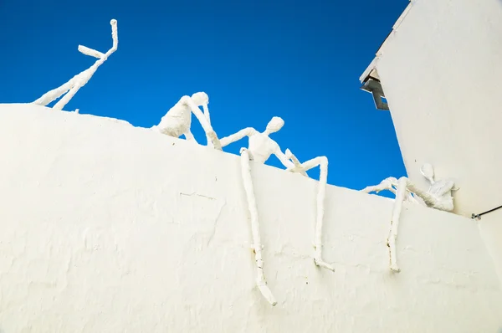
Question: What's the range from the camera to the white sculpture figure at [258, 156], in cm? Leave out the unit.
Answer: 268

